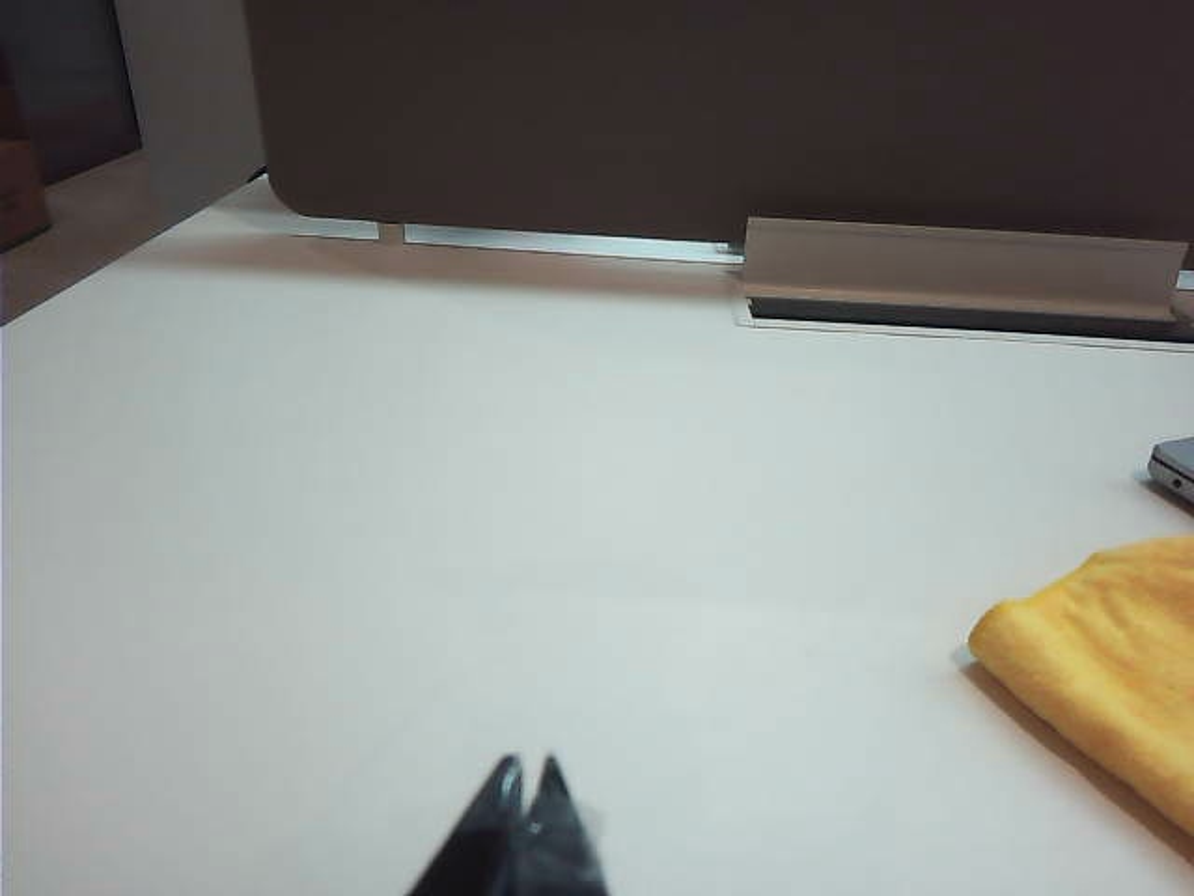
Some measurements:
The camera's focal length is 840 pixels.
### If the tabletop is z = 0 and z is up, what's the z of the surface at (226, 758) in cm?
0 cm

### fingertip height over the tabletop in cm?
15 cm

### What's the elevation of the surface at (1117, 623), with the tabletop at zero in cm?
2 cm

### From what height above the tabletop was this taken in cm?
23 cm

